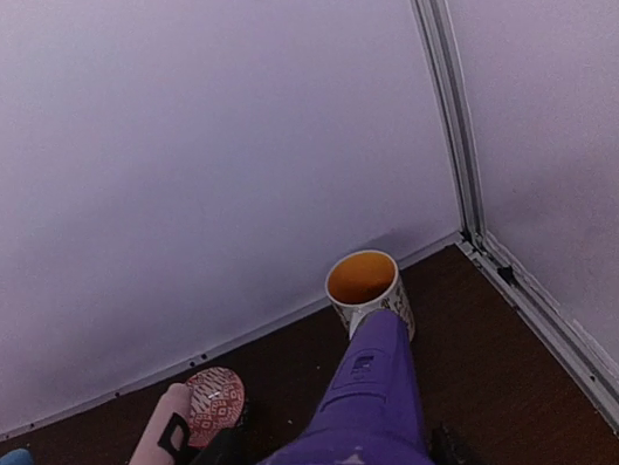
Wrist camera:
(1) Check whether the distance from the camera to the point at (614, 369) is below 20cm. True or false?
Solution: False
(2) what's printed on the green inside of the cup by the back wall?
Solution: The inside is orange, not green
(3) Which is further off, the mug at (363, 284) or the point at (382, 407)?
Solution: The mug
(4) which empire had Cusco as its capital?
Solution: The Inca Empire
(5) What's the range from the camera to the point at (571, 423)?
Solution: 32.6cm
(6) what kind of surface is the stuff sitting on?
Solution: A dark brown surface enclosed by pale panels with metal framing.
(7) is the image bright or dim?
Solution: Dim, a bit grainy
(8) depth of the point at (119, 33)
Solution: 36.8cm
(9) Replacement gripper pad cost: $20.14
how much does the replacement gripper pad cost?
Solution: $20.14
